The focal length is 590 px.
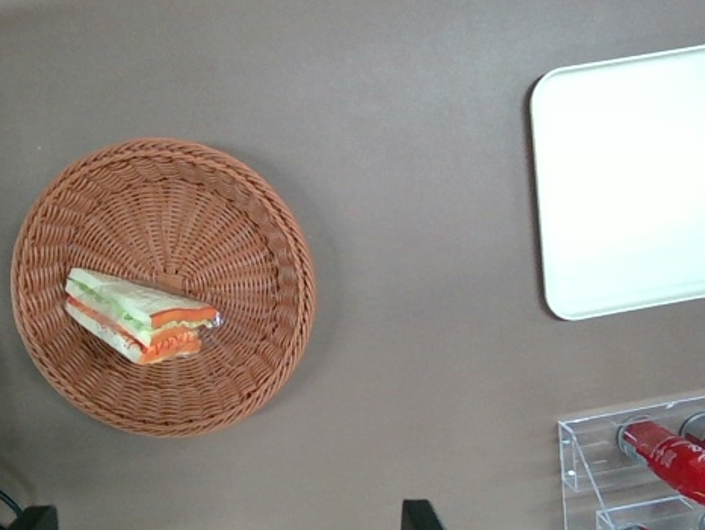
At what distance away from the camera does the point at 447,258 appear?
0.643 metres

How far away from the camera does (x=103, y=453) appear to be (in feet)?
2.037

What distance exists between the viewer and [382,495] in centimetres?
66.7

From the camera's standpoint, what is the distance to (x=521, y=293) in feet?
2.157

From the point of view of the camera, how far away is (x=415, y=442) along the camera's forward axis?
664mm

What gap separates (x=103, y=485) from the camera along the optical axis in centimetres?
62.5

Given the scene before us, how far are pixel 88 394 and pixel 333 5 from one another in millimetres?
462

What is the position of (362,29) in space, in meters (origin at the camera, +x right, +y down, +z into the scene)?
(0.009, -0.233, 0.605)

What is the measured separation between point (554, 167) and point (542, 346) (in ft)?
0.640

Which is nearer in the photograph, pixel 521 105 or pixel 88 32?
pixel 88 32

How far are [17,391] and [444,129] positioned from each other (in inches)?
21.00

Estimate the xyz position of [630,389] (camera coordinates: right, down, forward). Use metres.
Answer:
(0.319, 0.145, 0.687)

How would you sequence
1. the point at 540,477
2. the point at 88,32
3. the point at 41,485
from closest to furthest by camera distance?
the point at 88,32 → the point at 41,485 → the point at 540,477

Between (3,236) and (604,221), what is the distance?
0.635 m

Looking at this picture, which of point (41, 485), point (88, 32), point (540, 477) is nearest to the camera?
point (88, 32)

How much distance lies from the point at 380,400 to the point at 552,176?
0.997 feet

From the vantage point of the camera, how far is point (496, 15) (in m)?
0.619

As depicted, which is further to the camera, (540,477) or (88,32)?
(540,477)

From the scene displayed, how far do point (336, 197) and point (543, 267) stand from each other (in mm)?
239

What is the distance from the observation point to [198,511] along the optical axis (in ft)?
2.107

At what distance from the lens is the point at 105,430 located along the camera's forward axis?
2.029 ft

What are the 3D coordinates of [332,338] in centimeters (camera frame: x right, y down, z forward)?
(-2.3, 8.1, 63.8)

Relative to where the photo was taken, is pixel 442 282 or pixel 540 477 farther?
pixel 540 477
